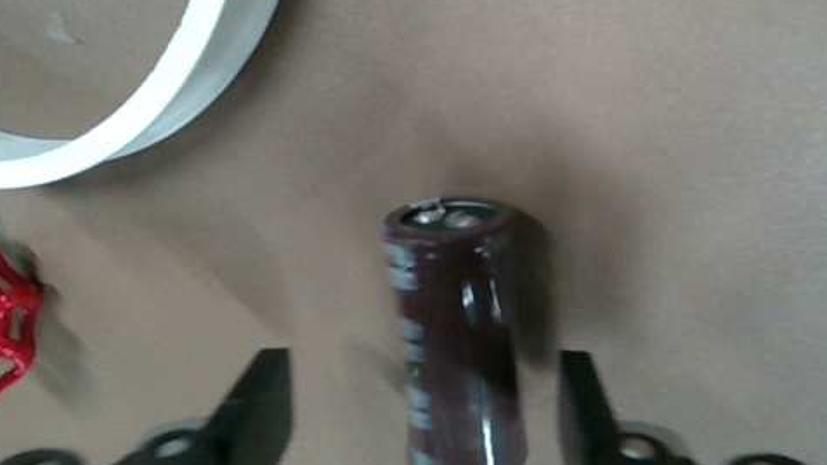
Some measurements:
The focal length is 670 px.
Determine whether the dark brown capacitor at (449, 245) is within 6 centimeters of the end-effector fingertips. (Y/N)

Y

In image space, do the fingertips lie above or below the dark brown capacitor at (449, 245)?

below

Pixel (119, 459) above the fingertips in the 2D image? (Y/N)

N

